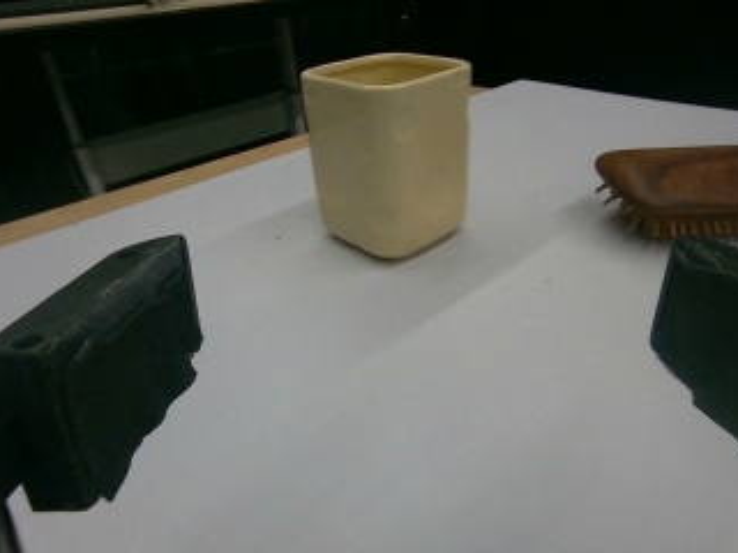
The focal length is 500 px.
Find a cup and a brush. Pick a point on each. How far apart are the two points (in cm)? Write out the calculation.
Cup: pixel (386, 100), depth: about 25.8 cm
Brush: pixel (695, 190), depth: about 31.1 cm
Offset across the image: about 19.7 cm
Depth offset = 31.1 - 25.8 = 5.3 cm
Distance = sqrt(offset across the image^2 + depth offset^2) = sqrt(19.7^2 + 5.3^2) = 20.4 cm
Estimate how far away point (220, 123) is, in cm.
171.1
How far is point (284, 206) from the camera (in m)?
0.40
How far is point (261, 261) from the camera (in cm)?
32.8
